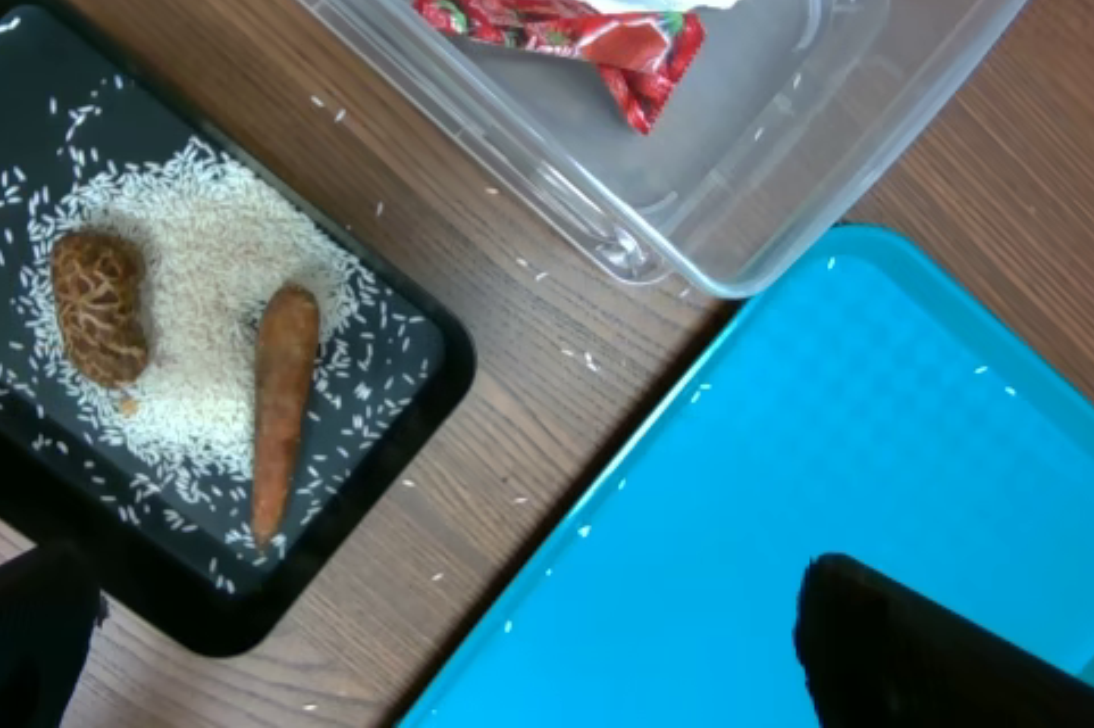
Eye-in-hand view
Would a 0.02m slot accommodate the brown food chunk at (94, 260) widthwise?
no
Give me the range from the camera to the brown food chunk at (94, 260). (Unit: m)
0.309m
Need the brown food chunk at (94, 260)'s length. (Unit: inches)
2.5in
